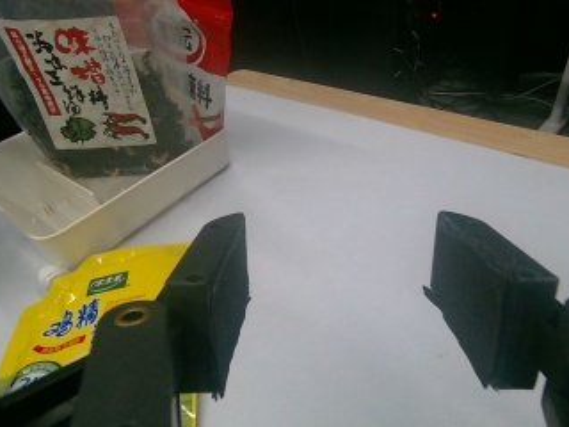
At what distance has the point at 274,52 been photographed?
1634mm

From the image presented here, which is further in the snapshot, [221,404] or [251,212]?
[251,212]

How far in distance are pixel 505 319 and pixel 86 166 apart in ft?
1.42

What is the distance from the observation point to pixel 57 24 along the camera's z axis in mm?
325

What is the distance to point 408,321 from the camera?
0.28 meters

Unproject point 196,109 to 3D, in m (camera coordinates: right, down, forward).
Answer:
(-0.093, -0.111, 0.418)

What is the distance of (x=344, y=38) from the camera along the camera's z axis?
1.61 m

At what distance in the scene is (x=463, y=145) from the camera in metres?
0.42

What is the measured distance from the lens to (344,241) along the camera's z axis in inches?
13.61

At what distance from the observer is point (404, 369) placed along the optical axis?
0.25 m

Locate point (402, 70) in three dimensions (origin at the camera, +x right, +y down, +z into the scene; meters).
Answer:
(0.560, -0.677, 1.793)

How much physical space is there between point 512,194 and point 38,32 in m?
0.44

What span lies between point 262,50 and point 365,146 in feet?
4.38

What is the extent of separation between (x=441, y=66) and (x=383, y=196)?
74.67 inches

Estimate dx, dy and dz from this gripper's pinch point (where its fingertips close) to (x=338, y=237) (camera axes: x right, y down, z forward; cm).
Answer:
(3.4, 1.5, 23.9)

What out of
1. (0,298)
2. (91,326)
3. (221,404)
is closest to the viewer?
(221,404)

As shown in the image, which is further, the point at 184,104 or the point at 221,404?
the point at 184,104

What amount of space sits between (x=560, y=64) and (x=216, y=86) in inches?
78.73

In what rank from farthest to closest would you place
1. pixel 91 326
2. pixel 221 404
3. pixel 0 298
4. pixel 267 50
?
pixel 267 50 → pixel 0 298 → pixel 91 326 → pixel 221 404

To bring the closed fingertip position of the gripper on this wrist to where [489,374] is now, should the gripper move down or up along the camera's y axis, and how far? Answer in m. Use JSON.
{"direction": "down", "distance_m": 0.025}

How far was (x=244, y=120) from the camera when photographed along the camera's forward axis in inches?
21.90

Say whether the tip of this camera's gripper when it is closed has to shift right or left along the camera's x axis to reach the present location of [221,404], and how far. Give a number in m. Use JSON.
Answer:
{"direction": "left", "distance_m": 0.057}

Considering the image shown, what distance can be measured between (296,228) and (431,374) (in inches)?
6.87

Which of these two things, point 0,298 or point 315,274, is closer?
point 315,274

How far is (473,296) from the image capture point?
76 millimetres

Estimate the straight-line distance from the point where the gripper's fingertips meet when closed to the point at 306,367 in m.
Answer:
0.18

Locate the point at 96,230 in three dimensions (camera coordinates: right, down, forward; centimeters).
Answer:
(-17.0, 1.5, 36.2)
